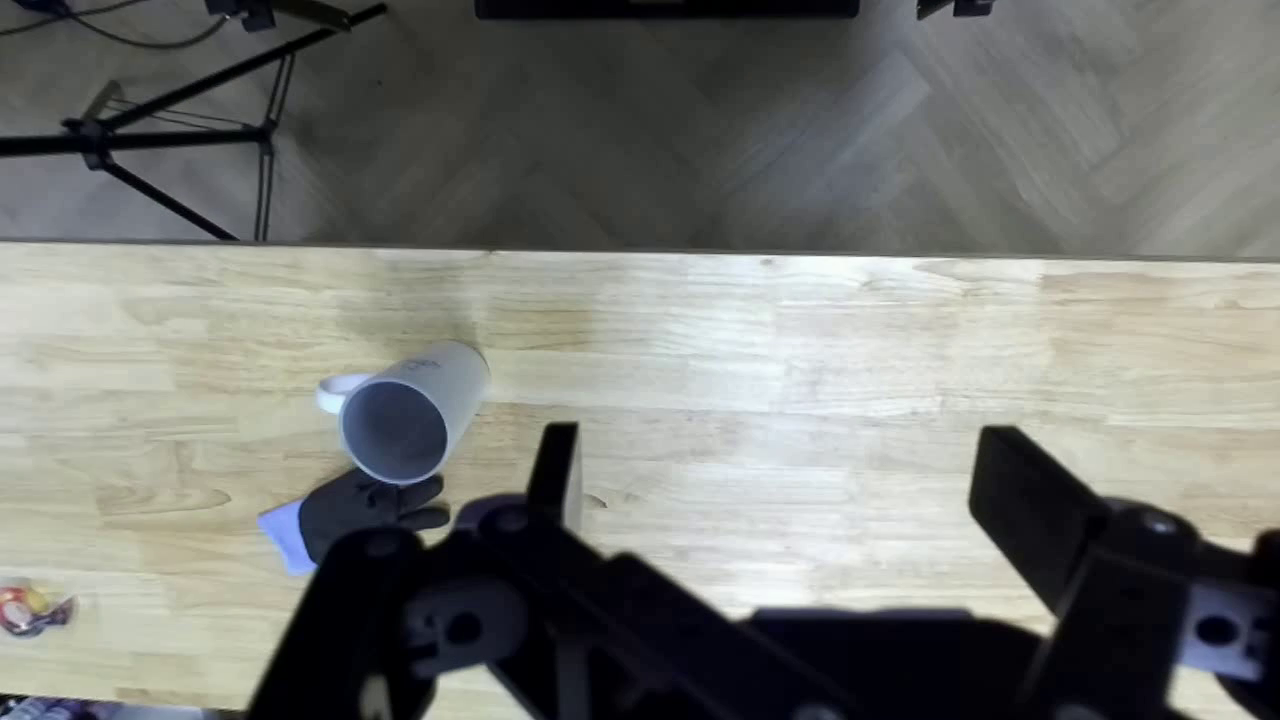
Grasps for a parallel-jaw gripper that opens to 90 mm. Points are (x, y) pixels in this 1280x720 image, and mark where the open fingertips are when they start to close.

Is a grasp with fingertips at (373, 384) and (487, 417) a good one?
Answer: No

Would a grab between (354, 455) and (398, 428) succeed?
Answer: Yes

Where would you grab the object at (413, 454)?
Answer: [[384, 358], [467, 444]]

